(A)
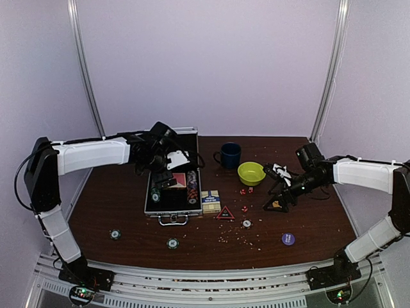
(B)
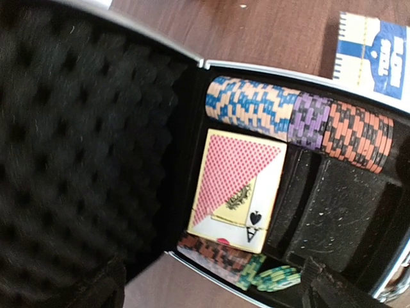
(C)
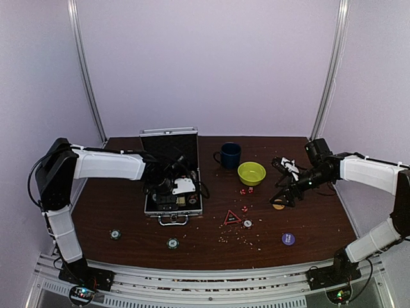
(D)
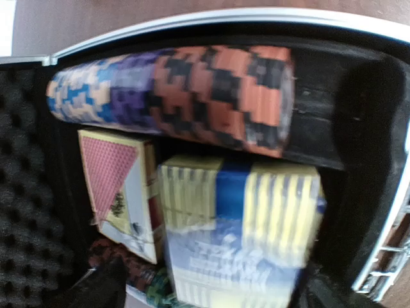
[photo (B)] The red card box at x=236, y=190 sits 17.6 cm from the camera.
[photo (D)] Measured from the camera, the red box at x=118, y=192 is 13.0 cm away.
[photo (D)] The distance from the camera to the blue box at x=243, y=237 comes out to 8.3 cm.
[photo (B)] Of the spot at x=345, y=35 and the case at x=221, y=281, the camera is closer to the spot at x=345, y=35.
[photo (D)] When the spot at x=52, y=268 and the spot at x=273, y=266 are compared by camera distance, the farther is the spot at x=52, y=268.
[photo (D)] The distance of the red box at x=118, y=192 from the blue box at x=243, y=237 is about 8.7 cm.
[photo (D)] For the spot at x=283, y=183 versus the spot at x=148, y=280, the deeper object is the spot at x=148, y=280.
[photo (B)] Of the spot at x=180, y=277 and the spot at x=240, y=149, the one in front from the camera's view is the spot at x=240, y=149.
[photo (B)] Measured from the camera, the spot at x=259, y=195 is 16.9 cm away.
